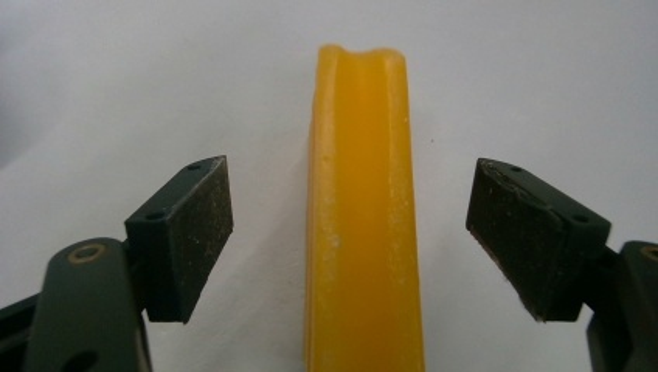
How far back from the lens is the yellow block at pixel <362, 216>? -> about 9.3 cm
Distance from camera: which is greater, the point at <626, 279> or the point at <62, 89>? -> the point at <62, 89>
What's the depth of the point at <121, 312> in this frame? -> about 5.5 cm
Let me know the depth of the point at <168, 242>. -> about 7.0 cm
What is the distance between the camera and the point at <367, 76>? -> about 10.6 cm
